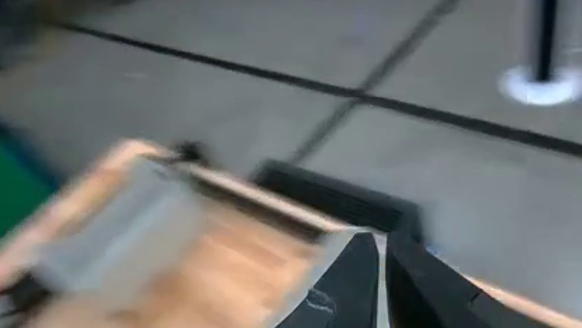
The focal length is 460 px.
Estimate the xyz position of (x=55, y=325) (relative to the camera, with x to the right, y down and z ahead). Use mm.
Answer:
(-305, 212, 626)

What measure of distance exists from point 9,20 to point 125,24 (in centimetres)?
99.4

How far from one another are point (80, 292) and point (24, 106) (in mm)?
3315

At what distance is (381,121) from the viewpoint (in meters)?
2.028

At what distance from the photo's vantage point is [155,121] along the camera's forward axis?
2672 mm

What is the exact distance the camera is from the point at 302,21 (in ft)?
9.846

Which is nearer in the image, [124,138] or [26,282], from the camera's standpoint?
[26,282]

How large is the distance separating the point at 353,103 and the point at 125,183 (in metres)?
1.617

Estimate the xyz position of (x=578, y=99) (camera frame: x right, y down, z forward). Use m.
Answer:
(1.167, -0.266, 1.729)

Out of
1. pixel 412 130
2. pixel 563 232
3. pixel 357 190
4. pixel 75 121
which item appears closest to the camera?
pixel 357 190

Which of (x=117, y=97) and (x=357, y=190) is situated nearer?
(x=357, y=190)

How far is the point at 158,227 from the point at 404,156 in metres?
1.385

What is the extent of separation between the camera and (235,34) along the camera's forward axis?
3170 mm

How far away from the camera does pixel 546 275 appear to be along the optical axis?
127.5 centimetres

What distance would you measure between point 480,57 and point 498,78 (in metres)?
0.203

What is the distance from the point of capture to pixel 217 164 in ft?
7.128

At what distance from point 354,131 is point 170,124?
110.1 cm

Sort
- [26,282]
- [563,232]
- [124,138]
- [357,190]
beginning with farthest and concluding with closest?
[124,138] > [563,232] > [357,190] > [26,282]

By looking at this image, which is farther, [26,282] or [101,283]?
[26,282]

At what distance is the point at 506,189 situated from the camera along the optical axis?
1.542 meters

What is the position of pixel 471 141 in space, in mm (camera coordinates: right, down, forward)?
(724, -91, 1759)

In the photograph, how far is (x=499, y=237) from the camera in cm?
141.7

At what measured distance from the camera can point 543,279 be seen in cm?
126.8
